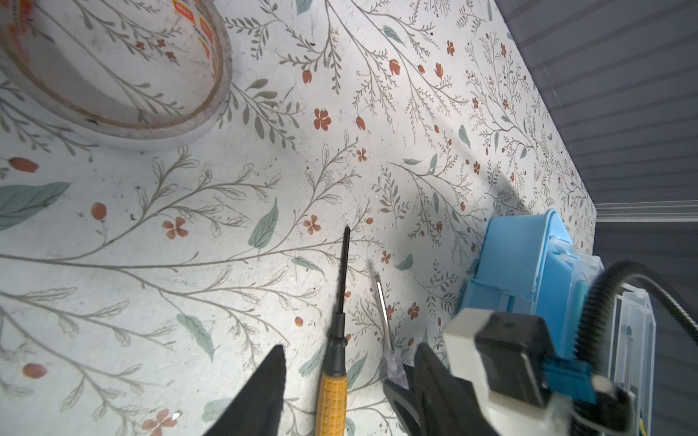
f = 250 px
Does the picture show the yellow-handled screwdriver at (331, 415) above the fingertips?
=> No.
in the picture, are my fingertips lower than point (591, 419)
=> No.
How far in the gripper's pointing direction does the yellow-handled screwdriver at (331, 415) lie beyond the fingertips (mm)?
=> 37 mm from the fingertips.
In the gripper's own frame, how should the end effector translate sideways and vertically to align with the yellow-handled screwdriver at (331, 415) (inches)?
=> You'd move 0.5 in to the left and 4.3 in down.
